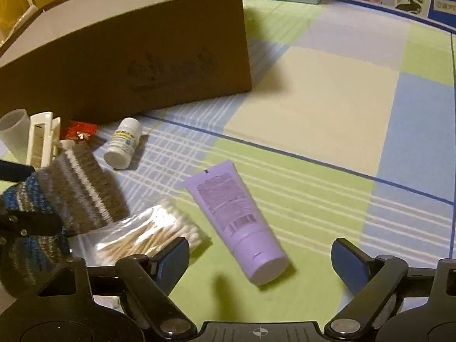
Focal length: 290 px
is the purple tube located at (233, 210) over 21 millimetres wide
True or false? -> True
Camera-to-sock located at (79, 184) range in mm? No need to be exact. Spell it out. -> Two hundred five millimetres
